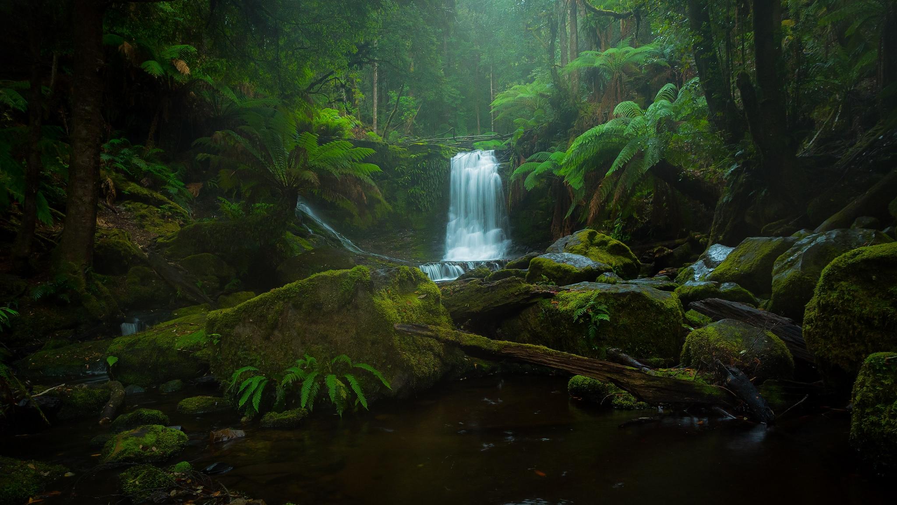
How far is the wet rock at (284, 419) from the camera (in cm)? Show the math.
Edges: (259, 422), (308, 415)
Actual size ≈ 39.7 cm
Size in the image = √((308 - 259)² + (422 - 415)²) = 49 px
Focal length ≈ 460 px
Distance from the camera = focal length · actual size / size in the image = 460 · 39.7 / 49 = 372.7 cm
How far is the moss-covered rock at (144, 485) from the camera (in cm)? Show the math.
Edges: (119, 483), (175, 483)
Actual size ≈ 31.5 cm
Size in the image = 175 - 119 = 56 px
Distance from the camera = focal length · actual size / size in the image = 460 · 31.5 / 56 = 258.8 cm
